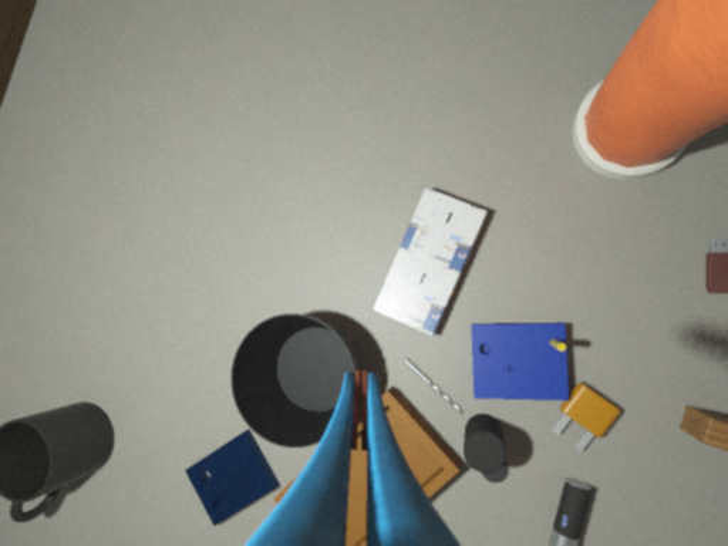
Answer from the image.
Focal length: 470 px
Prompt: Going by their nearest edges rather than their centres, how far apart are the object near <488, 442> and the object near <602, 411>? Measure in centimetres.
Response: 4.1

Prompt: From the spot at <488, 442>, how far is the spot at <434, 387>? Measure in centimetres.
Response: 7.9

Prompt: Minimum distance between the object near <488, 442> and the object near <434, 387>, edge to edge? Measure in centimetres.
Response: 0.9

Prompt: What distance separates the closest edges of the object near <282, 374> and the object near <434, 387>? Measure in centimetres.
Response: 4.3

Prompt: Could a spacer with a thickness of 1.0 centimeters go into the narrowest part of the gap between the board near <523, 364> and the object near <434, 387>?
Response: yes

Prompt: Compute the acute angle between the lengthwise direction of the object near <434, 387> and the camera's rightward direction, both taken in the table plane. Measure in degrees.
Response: 42

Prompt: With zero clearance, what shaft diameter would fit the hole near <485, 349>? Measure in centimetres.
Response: 1.0

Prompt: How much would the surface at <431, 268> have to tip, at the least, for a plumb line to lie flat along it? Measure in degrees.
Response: 90

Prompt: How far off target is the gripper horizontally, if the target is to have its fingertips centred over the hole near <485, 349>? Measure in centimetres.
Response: 4.6

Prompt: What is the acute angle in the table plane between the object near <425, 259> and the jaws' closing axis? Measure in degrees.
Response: 68

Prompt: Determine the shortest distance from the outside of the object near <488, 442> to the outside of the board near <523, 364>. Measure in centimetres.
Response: 1.7

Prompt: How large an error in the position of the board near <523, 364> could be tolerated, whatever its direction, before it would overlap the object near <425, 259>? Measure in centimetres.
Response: 2.7

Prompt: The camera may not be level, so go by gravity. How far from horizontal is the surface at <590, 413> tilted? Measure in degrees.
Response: 0

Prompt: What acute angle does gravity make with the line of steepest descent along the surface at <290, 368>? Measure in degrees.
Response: 90

